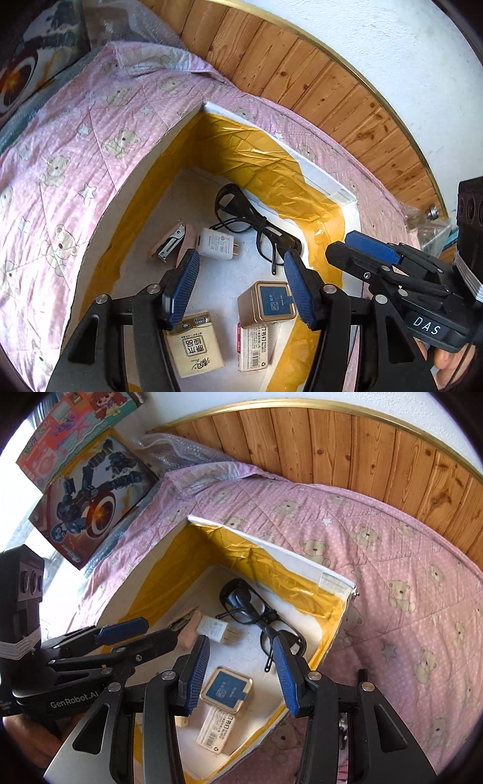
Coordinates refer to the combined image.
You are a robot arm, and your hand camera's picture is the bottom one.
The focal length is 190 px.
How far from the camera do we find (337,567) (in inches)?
10.75

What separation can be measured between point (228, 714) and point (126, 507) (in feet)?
2.200

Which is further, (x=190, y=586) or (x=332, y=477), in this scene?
(x=332, y=477)

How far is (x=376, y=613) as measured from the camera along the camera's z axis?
0.223 metres

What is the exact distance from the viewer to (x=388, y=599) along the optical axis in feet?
0.737

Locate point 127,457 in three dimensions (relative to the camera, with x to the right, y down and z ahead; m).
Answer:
(-0.388, -0.468, 0.431)

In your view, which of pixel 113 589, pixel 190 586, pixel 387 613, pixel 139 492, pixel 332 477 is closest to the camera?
pixel 387 613

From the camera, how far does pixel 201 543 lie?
273mm

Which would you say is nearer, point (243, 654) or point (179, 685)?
point (179, 685)

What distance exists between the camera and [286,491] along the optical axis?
0.395 metres

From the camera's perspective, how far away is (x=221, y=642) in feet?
0.819

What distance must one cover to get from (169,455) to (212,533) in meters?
0.493

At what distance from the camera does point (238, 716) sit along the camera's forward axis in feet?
0.675

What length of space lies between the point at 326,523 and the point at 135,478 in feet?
2.047

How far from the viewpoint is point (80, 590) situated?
1.384 ft

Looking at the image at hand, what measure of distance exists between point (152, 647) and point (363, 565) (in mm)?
320

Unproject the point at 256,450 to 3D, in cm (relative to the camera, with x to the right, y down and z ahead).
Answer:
(4.7, -38.0, 39.1)
